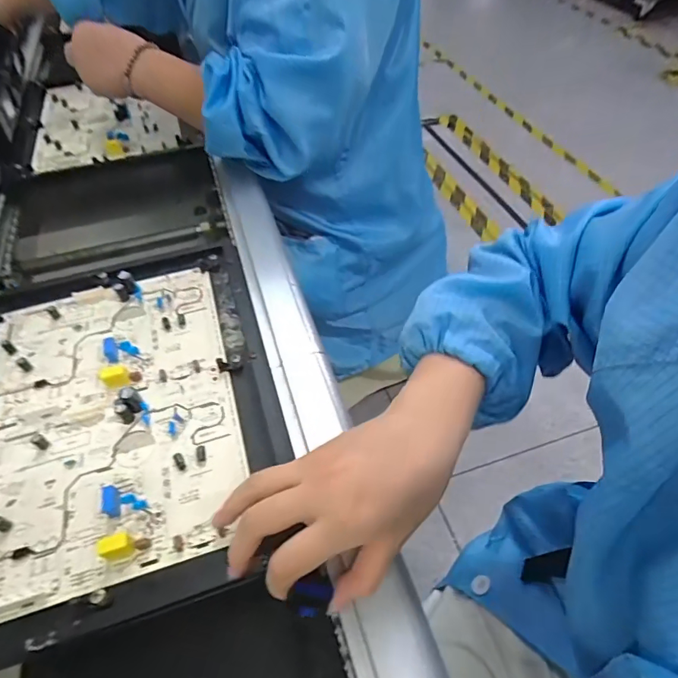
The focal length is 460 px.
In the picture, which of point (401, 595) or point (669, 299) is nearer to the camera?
point (669, 299)

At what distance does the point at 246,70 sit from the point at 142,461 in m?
0.41

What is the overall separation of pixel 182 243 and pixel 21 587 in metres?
0.45

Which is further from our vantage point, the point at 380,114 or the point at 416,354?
the point at 380,114

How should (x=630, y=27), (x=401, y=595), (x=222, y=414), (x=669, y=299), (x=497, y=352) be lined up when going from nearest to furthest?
(x=669, y=299) → (x=401, y=595) → (x=497, y=352) → (x=222, y=414) → (x=630, y=27)

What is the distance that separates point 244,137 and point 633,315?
444mm

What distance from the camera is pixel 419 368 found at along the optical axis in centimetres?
29.8

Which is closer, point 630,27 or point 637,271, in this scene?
point 637,271

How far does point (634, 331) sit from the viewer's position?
204 mm

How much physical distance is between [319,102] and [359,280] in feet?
1.00

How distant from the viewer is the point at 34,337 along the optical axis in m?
0.42

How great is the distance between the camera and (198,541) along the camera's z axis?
0.30 m

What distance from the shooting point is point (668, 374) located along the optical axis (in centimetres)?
19.1

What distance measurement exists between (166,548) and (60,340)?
23.0 centimetres

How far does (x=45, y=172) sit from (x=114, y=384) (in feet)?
1.31

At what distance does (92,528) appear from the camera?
1.002 ft

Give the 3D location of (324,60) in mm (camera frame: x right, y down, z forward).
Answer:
(-13, -271, 465)

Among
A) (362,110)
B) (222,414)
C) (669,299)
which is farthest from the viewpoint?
(362,110)

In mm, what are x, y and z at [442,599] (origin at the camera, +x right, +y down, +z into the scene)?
(106, 265, 445)

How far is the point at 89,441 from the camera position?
34.9 cm

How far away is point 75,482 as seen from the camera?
1.075ft

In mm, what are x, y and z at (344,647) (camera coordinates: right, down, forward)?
(3, 182, 257)

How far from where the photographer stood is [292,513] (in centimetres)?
24.2
